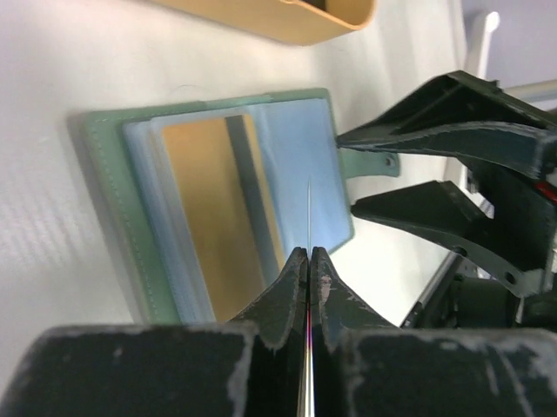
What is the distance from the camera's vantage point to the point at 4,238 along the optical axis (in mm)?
122

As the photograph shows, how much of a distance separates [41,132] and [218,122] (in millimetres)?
73

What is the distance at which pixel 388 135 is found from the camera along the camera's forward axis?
21.6 cm

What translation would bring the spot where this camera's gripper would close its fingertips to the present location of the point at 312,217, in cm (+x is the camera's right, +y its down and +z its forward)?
(0.9, -1.4, 7.9)

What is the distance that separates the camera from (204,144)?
17.5cm

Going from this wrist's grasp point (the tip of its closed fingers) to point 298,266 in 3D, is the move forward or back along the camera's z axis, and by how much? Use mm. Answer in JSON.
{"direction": "back", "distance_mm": 30}

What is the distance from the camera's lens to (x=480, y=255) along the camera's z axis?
0.208 meters

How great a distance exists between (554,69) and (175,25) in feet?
1.914

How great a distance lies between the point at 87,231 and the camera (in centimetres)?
13.9

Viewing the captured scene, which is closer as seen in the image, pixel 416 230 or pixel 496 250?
pixel 496 250

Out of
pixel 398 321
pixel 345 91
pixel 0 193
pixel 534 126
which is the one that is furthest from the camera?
pixel 398 321

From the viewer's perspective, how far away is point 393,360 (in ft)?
0.099

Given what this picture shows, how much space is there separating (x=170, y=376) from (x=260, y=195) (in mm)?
167

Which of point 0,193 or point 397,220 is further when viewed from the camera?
point 397,220

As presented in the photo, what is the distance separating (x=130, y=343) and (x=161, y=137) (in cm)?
13.7

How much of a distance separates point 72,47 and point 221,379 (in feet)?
0.469

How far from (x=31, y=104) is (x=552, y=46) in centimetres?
64.2

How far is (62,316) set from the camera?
0.435 feet

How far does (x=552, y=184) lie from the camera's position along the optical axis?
161 mm

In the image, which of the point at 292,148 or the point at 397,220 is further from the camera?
the point at 397,220

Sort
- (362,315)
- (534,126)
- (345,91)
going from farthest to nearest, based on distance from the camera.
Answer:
(345,91), (534,126), (362,315)

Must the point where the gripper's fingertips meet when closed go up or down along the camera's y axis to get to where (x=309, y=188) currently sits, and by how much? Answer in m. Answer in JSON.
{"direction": "up", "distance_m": 0.031}

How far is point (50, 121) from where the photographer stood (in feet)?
0.431

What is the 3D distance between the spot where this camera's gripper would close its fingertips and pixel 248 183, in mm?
60

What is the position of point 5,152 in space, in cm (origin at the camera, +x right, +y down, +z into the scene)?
(-8.3, -1.7, 12.3)

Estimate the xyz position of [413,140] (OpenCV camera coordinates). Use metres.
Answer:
(0.074, -0.037, 0.199)

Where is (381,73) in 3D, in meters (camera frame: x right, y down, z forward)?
(0.087, -0.114, 0.309)
